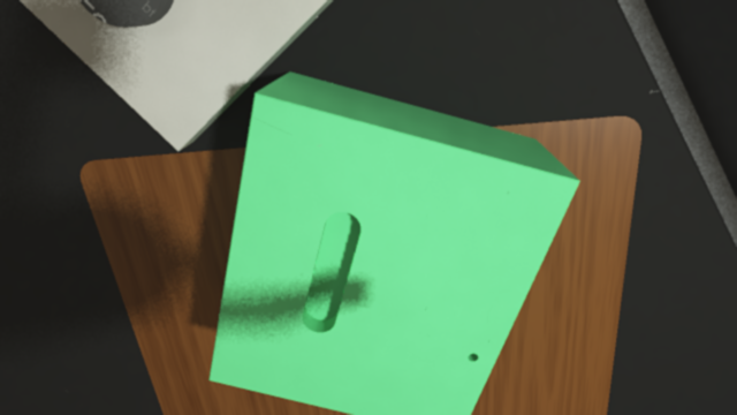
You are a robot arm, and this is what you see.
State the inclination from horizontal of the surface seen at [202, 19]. Around 0°
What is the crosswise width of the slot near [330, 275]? Around 0.6 inches
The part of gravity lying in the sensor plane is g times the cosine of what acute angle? Around 67°
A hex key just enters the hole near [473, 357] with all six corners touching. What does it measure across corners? Around 0.2 inches
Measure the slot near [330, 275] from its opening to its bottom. Around 0.4 inches
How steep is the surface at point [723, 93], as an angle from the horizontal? Around 90°
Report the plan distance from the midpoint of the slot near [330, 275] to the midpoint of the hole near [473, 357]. Around 3.2 inches
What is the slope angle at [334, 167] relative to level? Around 0°
